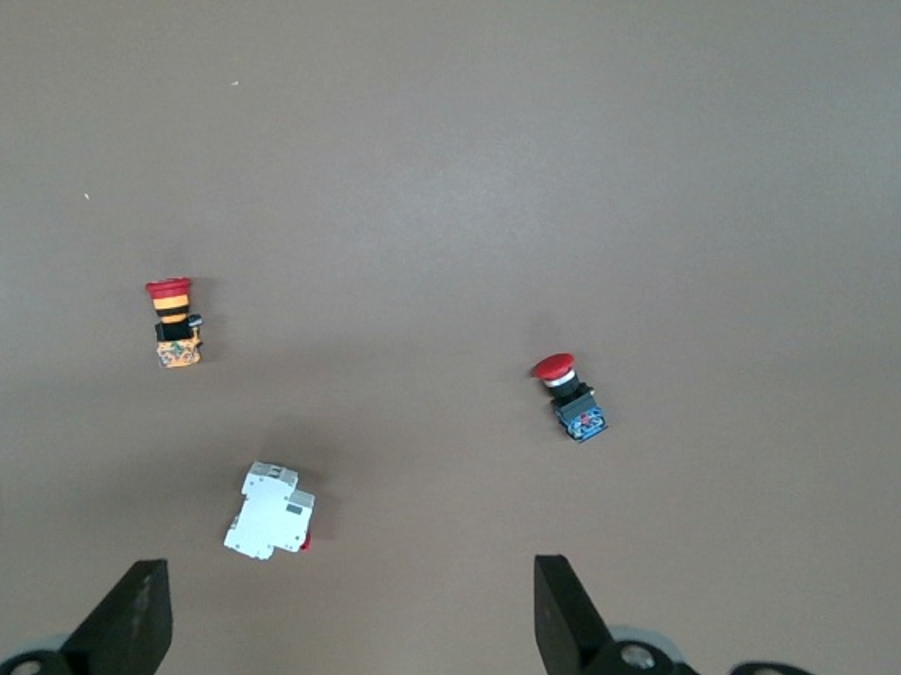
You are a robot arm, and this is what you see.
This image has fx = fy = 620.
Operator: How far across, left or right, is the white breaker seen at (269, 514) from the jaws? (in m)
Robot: Approximately 0.096 meters to the left.
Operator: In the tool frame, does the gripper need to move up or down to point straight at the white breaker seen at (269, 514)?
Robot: Move down.
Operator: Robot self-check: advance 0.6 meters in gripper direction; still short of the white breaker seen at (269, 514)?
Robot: Nope.
